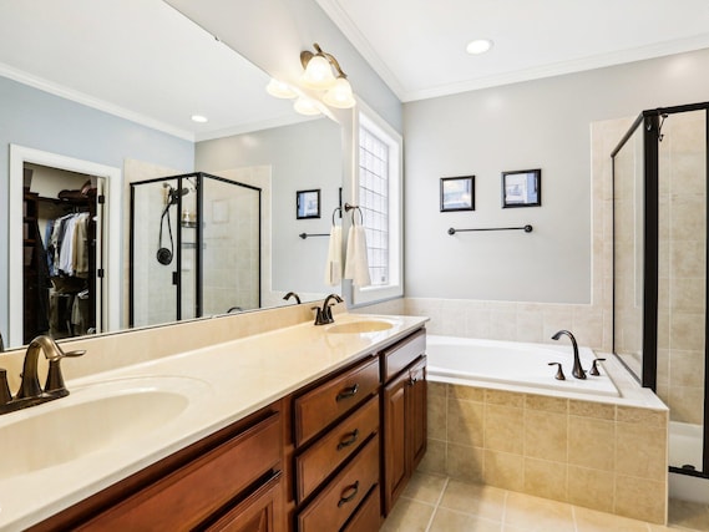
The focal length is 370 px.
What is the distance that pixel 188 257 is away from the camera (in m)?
1.33

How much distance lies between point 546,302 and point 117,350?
269cm

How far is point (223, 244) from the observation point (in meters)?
1.48

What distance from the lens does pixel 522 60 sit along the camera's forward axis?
263 cm

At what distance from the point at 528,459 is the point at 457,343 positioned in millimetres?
1006

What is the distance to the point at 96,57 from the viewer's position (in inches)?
40.9

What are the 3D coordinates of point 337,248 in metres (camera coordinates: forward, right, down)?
(2.13, -0.10, -0.10)

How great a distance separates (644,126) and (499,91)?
3.81ft

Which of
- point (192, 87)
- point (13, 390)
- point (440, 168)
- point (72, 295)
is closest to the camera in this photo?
point (13, 390)

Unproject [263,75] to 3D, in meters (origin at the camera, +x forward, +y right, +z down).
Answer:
(1.63, -0.40, -0.84)

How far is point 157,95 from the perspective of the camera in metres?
1.23

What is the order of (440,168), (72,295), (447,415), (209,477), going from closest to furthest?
(209,477) < (72,295) < (447,415) < (440,168)

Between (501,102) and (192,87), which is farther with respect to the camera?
(501,102)

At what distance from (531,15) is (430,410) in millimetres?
2358

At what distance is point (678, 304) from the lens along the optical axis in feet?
7.39

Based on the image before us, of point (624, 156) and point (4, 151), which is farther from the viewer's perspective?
point (624, 156)

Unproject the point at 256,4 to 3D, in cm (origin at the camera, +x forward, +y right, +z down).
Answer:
(158, -42, -111)

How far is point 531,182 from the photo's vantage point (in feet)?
9.03

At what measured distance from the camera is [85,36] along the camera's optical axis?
3.33ft

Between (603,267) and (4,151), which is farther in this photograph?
(603,267)

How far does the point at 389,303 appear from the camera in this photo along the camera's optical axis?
288 centimetres

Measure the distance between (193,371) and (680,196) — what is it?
2775 millimetres

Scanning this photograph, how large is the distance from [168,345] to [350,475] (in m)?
0.74
